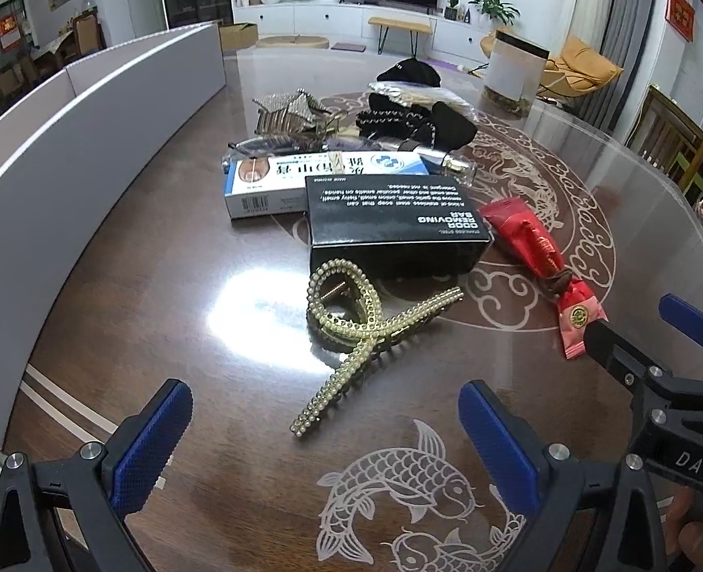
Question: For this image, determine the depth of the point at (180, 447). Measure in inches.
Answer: About 5.3 inches from the camera.

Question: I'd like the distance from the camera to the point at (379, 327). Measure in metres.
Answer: That's 0.154 metres.

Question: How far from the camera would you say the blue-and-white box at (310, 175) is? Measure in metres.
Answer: It's 0.201 metres away.

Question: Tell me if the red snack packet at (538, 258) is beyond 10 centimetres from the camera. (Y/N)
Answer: Y

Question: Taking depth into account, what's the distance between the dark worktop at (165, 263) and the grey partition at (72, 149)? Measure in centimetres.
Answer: 12.5 centimetres or so.

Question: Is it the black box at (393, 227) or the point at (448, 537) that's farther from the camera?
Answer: The farther one is the black box at (393, 227).

